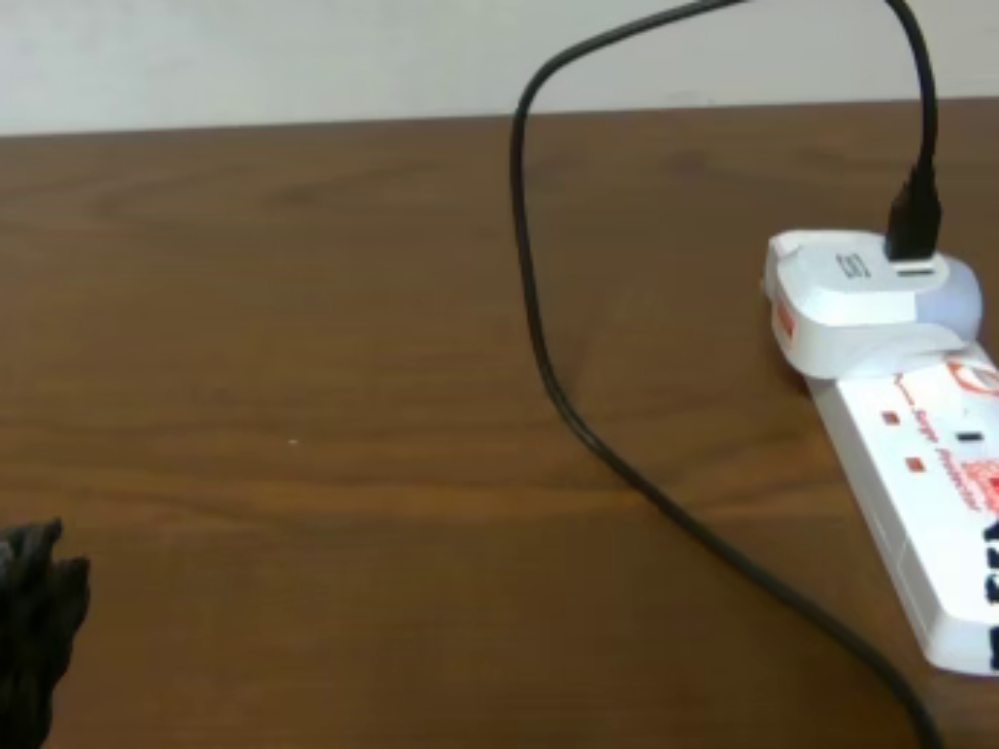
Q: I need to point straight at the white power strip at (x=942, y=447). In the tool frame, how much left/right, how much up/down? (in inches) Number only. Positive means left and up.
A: (-5, -4)
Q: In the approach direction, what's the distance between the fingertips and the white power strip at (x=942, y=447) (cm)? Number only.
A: 17
